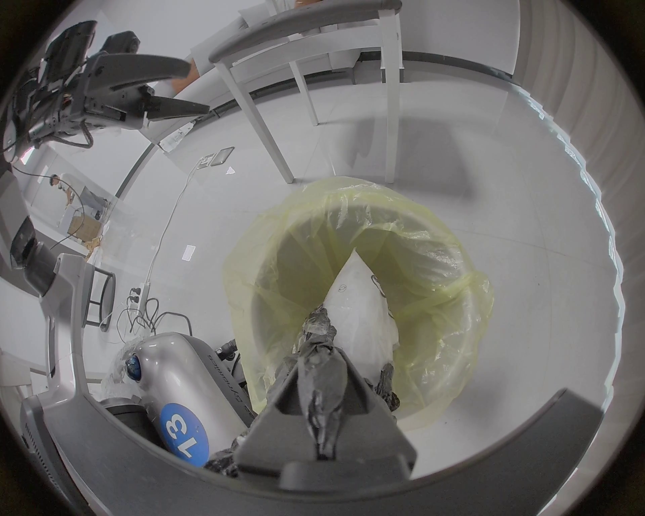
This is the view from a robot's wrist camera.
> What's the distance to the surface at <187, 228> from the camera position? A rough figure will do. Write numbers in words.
sixty-seven centimetres
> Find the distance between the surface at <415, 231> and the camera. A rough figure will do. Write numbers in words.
seventeen centimetres
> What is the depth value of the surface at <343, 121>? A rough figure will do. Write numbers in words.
sixty-five centimetres
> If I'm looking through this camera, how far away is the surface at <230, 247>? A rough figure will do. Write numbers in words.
fifty-six centimetres
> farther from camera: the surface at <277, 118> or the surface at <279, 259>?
the surface at <277, 118>
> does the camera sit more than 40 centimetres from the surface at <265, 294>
no
